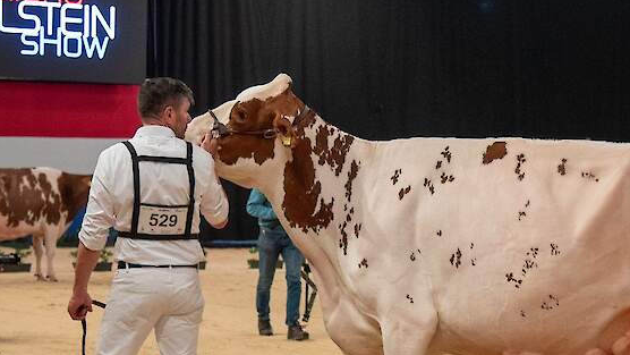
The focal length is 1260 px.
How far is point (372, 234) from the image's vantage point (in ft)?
18.1

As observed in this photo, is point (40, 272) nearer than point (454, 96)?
Yes

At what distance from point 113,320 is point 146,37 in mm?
18169

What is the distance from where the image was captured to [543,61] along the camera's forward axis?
26.9 meters

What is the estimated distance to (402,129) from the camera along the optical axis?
84.6ft

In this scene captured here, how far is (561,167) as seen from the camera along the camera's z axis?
17.4 ft

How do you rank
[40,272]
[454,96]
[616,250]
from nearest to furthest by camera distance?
[616,250] < [40,272] < [454,96]

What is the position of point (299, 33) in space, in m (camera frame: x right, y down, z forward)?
(-0.30, -2.83, 24.87)

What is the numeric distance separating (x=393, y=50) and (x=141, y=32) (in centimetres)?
565

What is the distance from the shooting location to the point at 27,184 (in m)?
16.8

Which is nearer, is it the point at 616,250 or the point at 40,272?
the point at 616,250

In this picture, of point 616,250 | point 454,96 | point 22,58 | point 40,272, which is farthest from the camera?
point 454,96

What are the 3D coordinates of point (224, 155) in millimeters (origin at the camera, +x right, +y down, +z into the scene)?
(-404, -96, 5677)

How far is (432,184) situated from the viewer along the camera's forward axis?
5.48m

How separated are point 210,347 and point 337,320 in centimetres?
513

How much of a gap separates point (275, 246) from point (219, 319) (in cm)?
157

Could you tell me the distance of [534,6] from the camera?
87.7ft

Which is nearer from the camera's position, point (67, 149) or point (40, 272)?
point (40, 272)

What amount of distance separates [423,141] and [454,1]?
2089cm

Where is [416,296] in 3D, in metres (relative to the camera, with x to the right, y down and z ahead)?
(0.43, 0.51, 5.33)

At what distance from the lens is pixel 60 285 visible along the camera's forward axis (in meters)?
16.0

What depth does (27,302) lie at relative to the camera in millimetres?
13887

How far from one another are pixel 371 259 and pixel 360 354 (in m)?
0.47
